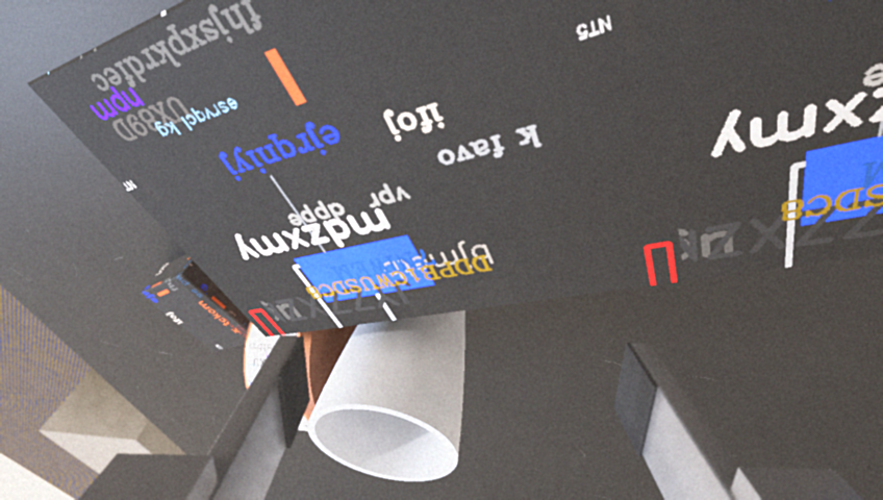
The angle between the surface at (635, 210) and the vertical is 90 deg.
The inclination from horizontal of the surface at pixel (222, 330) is 0 deg.
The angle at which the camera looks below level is 47 deg.
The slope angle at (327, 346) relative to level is 90 deg.
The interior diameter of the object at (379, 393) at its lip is 2 in.
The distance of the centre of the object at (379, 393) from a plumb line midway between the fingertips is 4 in.
